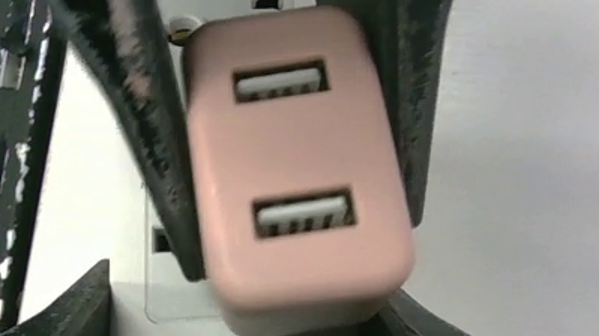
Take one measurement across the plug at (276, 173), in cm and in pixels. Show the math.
Real size: about 2.5 cm
Endpoints: (196, 186), (395, 155)
Size in the image = sqrt((395 - 196)^2 + (186 - 155)^2) = 201 px
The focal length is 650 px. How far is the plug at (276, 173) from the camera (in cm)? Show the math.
Distance = focal length * real size / size in the image = 650 * 2.5 / 201 = 8.1 cm
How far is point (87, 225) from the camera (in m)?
0.27
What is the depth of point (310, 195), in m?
0.08
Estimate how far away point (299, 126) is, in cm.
8.1
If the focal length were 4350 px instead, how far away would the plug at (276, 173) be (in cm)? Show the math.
Distance = focal length * real size / size in the image = 4350 * 2.5 / 201 = 54.1 cm
